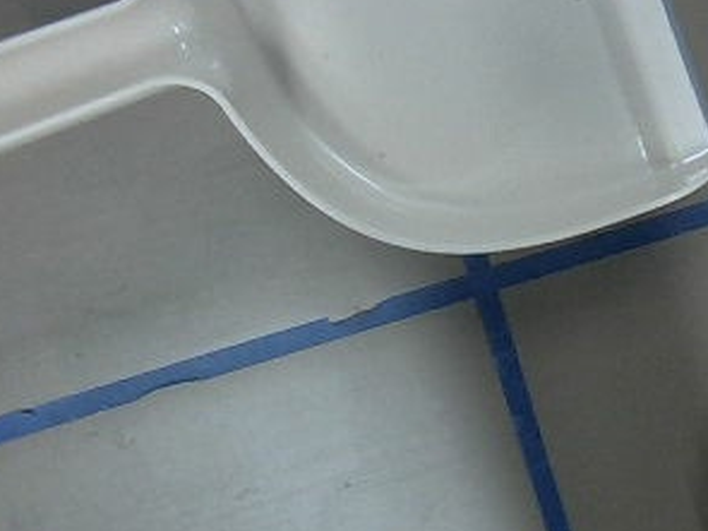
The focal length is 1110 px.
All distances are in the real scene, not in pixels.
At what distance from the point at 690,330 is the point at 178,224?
0.683 feet

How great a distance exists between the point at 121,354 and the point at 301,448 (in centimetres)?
8.0

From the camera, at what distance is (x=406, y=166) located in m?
0.43

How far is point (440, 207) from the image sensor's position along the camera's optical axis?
424 mm

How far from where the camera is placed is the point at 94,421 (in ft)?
1.50

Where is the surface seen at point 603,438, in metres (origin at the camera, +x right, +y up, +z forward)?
(0.101, -0.070, 0.441)

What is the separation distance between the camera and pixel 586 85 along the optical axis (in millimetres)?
423

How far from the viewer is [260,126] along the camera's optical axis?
0.44 meters

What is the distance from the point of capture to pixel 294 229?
1.470 ft

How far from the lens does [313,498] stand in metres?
0.45

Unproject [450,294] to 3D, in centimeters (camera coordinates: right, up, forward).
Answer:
(3.8, -1.1, 44.4)

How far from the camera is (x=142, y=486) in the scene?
455 mm

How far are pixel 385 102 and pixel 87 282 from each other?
137 mm

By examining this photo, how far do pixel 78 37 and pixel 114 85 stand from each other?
0.02m

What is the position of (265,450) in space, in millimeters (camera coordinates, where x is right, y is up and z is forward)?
(-36, -75, 450)

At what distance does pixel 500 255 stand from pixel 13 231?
19.1cm

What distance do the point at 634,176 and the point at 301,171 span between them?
0.13 meters

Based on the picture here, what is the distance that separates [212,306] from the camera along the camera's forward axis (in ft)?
1.48
